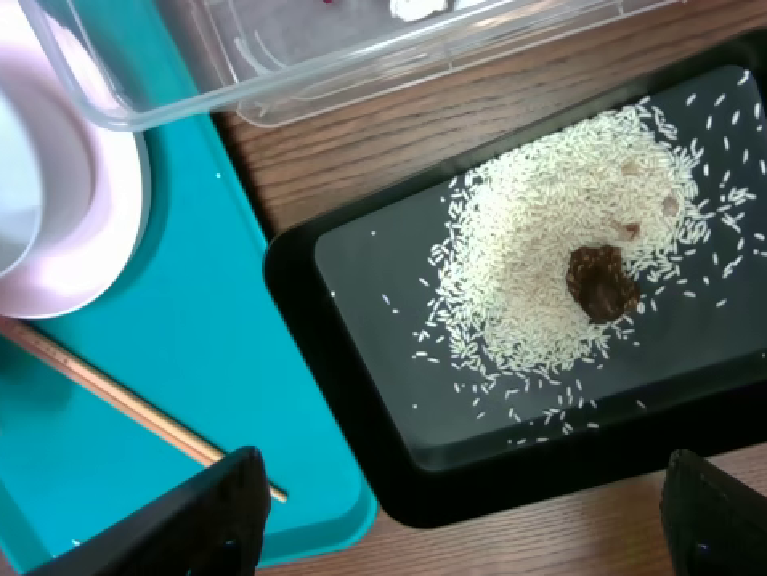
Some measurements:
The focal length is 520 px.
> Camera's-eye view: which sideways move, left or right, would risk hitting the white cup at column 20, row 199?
left
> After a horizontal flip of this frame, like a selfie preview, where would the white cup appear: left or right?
right
